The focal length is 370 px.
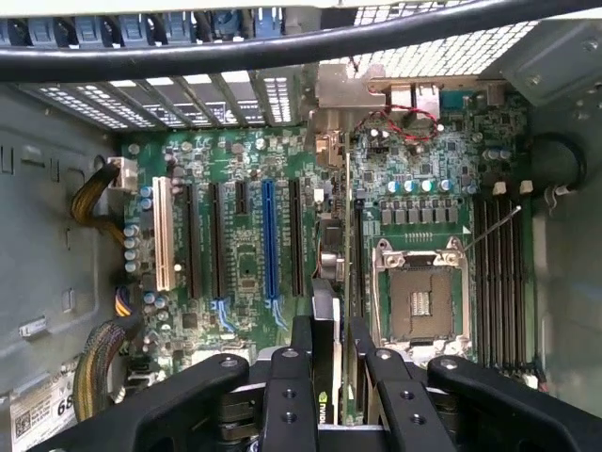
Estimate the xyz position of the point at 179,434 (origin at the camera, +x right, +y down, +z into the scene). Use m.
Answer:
(-0.029, 0.048, 0.087)

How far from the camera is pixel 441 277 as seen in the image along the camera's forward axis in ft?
0.94

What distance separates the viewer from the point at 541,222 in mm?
283

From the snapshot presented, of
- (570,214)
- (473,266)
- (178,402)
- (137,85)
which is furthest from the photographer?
(473,266)

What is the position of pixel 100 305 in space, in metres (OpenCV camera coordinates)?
(-0.146, 0.055, 0.268)

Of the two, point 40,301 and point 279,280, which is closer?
point 40,301

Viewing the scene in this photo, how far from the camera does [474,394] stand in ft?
0.31

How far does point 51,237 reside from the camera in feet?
0.72

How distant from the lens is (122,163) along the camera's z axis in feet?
0.88

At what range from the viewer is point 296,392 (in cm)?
8.8

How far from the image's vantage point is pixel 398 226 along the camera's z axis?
0.29 m

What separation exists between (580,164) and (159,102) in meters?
0.27

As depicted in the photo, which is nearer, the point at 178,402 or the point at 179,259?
the point at 178,402

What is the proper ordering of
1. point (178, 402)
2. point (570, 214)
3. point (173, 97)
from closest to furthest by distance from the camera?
point (178, 402), point (173, 97), point (570, 214)

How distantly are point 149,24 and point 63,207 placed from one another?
0.13 meters

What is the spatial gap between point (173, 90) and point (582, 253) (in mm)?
277

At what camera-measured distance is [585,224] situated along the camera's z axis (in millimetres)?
238

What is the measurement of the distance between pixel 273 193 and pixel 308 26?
13.3 centimetres

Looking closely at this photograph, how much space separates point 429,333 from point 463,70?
19.2cm

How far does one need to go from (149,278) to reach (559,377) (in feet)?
1.03

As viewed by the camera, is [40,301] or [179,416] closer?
[179,416]

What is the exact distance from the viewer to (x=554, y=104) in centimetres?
25.4

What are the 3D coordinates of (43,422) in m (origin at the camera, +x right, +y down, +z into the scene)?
(-0.148, 0.110, 0.210)
